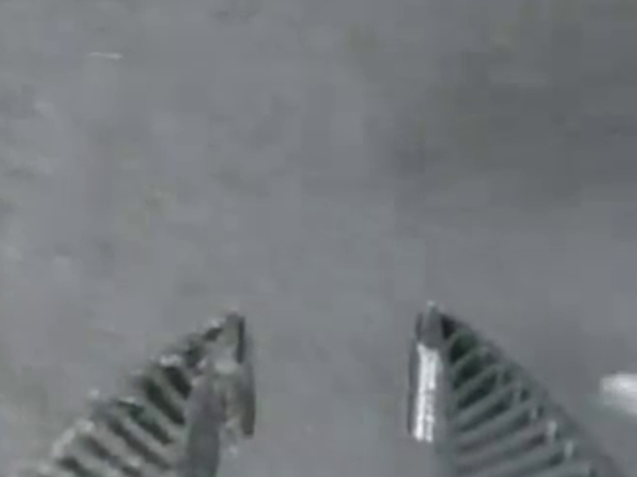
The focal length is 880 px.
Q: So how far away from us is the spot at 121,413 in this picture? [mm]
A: 106mm
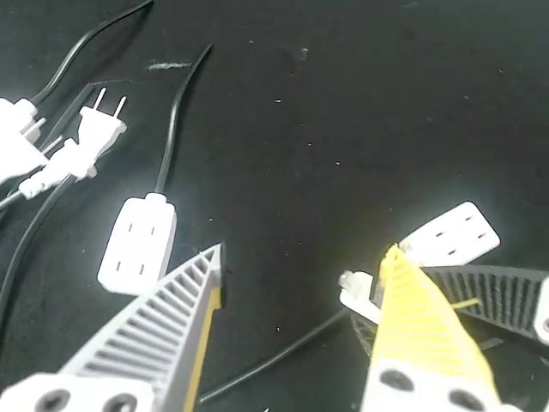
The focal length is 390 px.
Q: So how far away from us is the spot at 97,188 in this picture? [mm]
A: 239mm
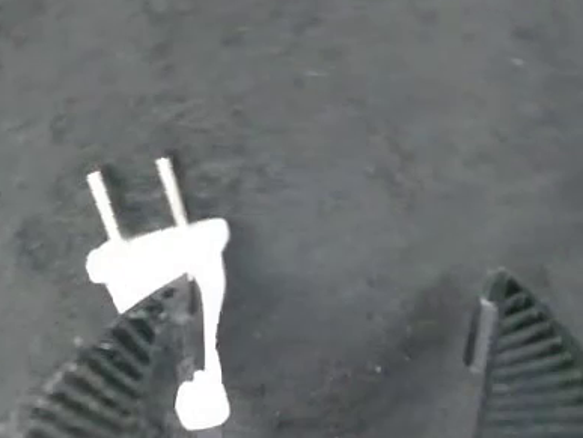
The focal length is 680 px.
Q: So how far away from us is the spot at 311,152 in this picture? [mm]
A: 125mm
